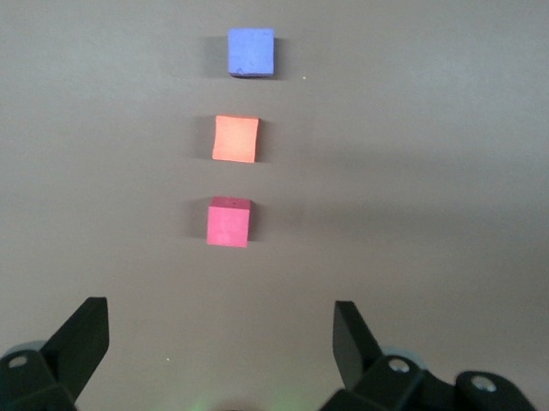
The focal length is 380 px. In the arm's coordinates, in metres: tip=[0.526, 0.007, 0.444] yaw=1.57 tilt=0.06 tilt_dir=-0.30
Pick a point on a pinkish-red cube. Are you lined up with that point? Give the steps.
Pinkish-red cube: at (228, 223)
Spot straight below the gripper: (244, 175)
Gap right in the image ≈ -0.024 m
Gap up in the image ≈ -0.063 m
Image right, in the arm's axes = (cos(yaw), sin(yaw)) = (cos(1.57), sin(1.57)) = (0.001, 1.000)
Image up, in the arm's axes = (-sin(yaw), cos(yaw)) = (-1.000, 0.001)
Move = gap right * image right + gap up * image up = -0.024 * (0.001, 1.000) + (-0.063) * (-1.000, 0.001) = (0.063, -0.024) m
New position = tip + move = (0.526, 0.007) + (0.063, -0.024) = (0.589, -0.017) m
Distance to move = sqrt(0.063^2 + (-0.024)^2) = 0.067 m
Lined up (within 0.02 m)? 0.067 >= 0.02, so no
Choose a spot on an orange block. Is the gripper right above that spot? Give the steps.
Orange block: at (234, 138)
Spot straight below the gripper: (244, 175)
Gap right in the image ≈ -0.011 m
Gap up in the image ≈ 0.061 m
Image right, in the arm's axes = (cos(yaw), sin(yaw)) = (cos(1.57), sin(1.57)) = (0.001, 1.000)
Image up, in the arm's axes = (-sin(yaw), cos(yaw)) = (-1.000, 0.001)
Move = gap right * image right + gap up * image up = -0.011 * (0.001, 1.000) + 0.061 * (-1.000, 0.001) = (-0.061, -0.011) m
New position = tip + move = (0.526, 0.007) + (-0.061, -0.011) = (0.465, -0.004) m
Distance to move = sqrt((-0.061)^2 + (-0.011)^2) = 0.062 m
Lined up (within 0.02 m)? 0.062 >= 0.02, so no
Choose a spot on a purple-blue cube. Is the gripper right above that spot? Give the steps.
Purple-blue cube: at (250, 51)
Spot straight below the gripper: (244, 175)
Gap right in the image ≈ 0.014 m
Gap up in the image ≈ 0.178 m
Image right, in the arm's axes = (cos(yaw), sin(yaw)) = (cos(1.57), sin(1.57)) = (0.001, 1.000)
Image up, in the arm's axes = (-sin(yaw), cos(yaw)) = (-1.000, 0.001)
Move = gap right * image right + gap up * image up = 0.014 * (0.001, 1.000) + 0.178 * (-1.000, 0.001) = (-0.178, 0.014) m
New position = tip + move = (0.526, 0.007) + (-0.178, 0.014) = (0.348, 0.021) m
Distance to move = sqrt((-0.178)^2 + 0.014^2) = 0.179 m
Lined up (within 0.02 m)? 0.179 >= 0.02, so no
